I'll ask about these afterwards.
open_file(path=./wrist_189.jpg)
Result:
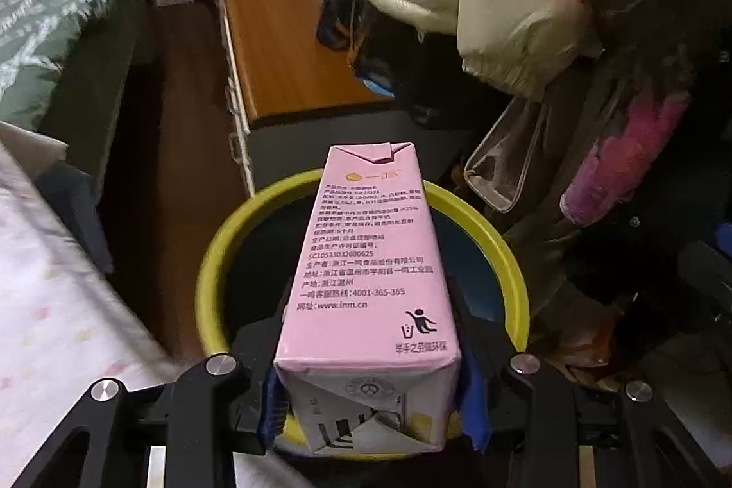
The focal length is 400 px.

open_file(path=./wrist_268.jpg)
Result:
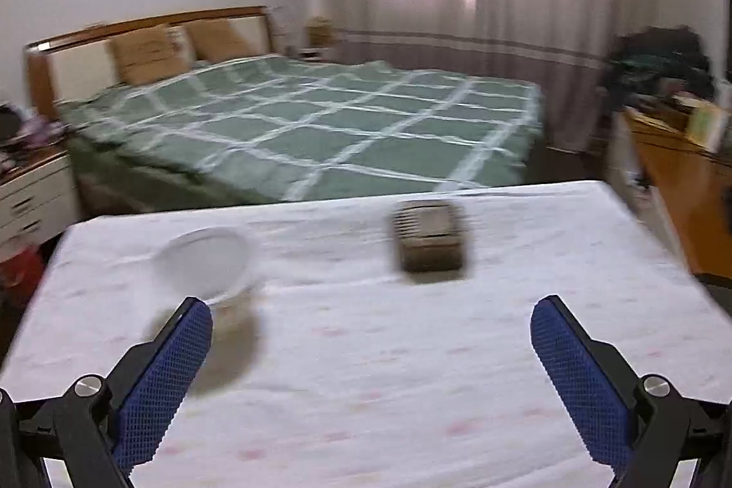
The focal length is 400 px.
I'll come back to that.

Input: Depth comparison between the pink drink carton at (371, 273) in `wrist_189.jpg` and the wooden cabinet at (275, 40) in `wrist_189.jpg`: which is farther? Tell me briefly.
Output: The wooden cabinet, I'd say.
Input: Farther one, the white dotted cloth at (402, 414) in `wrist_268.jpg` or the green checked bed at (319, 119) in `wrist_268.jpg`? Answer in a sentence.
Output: The green checked bed is the farther one.
